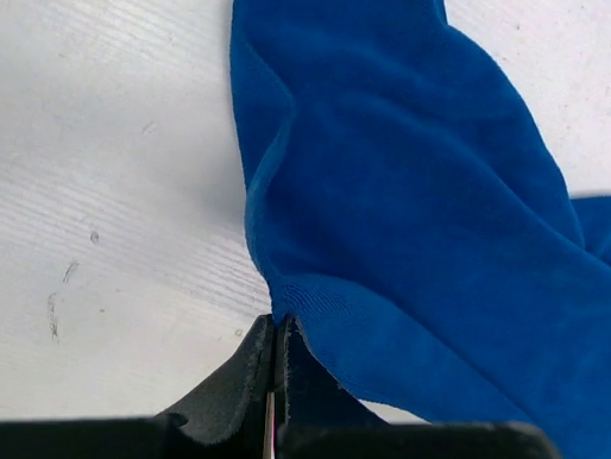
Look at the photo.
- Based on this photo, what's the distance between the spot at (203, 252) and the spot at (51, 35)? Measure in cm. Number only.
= 12.3
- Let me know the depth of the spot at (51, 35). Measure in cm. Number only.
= 21.2
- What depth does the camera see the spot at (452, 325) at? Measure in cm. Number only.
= 28.7
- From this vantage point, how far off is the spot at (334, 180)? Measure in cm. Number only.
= 25.2
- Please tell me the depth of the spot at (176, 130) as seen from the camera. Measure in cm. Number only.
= 23.2
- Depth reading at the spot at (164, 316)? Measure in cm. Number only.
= 25.2
